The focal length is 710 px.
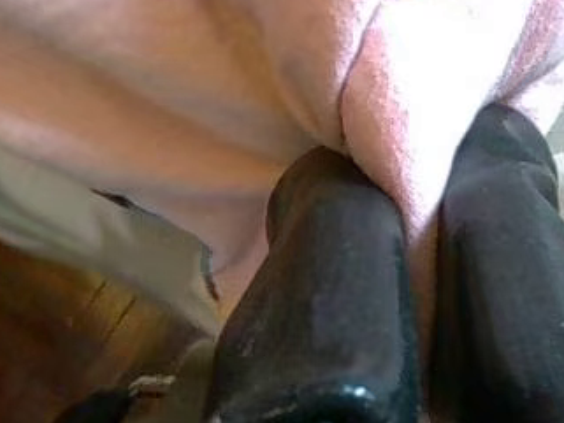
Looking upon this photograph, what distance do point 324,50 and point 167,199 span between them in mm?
52

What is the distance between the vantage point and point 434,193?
7.5 cm

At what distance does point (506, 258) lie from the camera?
0.248 feet

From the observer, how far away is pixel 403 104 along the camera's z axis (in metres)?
0.07

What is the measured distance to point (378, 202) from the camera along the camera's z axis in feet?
0.22

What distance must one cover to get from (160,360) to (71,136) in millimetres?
466

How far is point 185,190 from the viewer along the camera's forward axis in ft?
0.37

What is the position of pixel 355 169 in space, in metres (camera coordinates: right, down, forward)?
(0.007, -0.004, 0.071)

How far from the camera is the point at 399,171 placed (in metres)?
0.07

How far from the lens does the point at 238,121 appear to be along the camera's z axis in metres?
0.10

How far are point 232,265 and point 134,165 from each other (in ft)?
0.07

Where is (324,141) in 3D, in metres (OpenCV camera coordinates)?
(0.005, -0.008, 0.077)

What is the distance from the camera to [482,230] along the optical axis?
0.08 m

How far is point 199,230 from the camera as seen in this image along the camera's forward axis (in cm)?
11.6

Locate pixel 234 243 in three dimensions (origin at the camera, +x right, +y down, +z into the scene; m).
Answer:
(-0.007, 0.005, 0.110)
